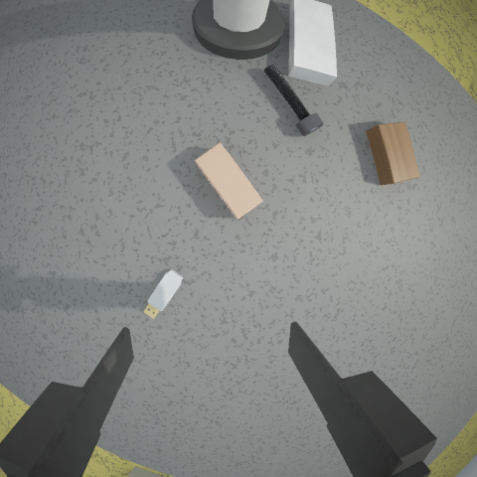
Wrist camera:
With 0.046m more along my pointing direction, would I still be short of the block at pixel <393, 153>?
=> yes
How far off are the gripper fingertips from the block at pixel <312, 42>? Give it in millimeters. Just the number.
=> 261
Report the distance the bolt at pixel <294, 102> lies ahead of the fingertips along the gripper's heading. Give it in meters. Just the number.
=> 0.072
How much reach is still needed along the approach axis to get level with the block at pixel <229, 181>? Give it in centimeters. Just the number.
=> 6.5
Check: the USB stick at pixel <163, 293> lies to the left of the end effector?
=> yes
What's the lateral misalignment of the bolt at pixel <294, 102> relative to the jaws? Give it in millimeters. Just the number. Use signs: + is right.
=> +73
